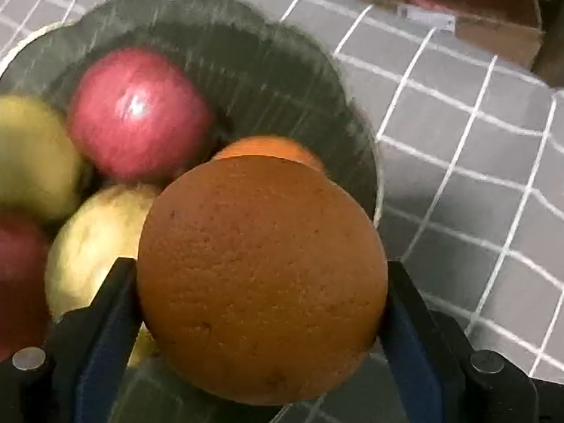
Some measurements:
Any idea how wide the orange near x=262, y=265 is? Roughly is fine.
Probably around 56 millimetres.
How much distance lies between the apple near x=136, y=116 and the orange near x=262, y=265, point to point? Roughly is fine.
I'd say 127 millimetres.
